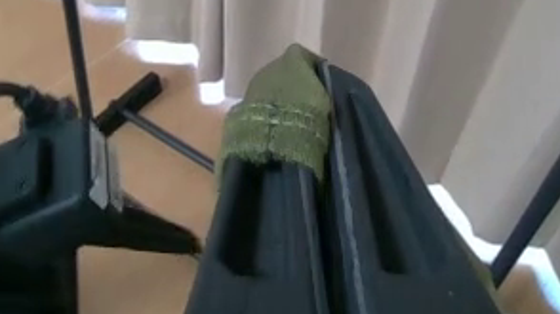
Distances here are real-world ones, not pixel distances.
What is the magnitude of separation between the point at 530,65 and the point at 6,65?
96.5 centimetres

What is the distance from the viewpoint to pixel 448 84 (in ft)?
3.180

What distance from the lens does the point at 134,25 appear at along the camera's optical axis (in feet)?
4.073

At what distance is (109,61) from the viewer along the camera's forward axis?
1255 millimetres

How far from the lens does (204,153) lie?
45.04 inches

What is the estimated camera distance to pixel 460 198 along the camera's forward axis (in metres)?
1.133

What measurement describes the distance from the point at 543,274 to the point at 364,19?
1.671ft

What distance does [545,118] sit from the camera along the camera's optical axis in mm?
915

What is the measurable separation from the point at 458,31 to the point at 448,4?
42mm

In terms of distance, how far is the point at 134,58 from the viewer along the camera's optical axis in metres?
1.267

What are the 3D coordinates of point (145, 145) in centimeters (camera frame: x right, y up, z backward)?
(-24.2, 2.1, -113.4)

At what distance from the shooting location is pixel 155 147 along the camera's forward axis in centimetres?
113.2

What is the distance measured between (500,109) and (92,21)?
847 mm

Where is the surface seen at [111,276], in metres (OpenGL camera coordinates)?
(-0.261, -0.186, -0.983)

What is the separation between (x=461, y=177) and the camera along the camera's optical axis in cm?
109.4

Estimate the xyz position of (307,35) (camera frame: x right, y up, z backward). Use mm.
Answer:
(48, 204, -1036)
